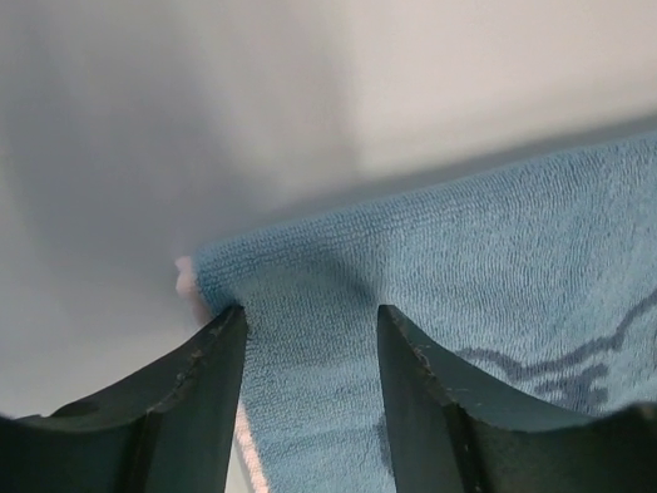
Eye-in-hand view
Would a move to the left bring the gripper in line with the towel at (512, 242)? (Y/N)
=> N
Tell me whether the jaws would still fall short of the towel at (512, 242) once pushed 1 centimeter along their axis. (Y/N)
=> Y
